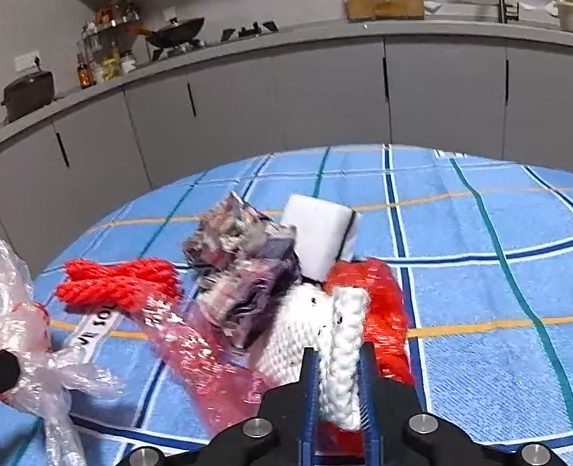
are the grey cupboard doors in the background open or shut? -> shut
How much deeper does the spot at [135, 131] sit in the image than the spot at [429, 145]? -> 1.5 feet
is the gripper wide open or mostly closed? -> mostly closed
What's the spatial distance between the spot at [429, 145] and the white sponge block located at [317, 230]? -> 3.9 feet
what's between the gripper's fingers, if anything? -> something white and knitted-looking
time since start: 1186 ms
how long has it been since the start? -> 1186 ms
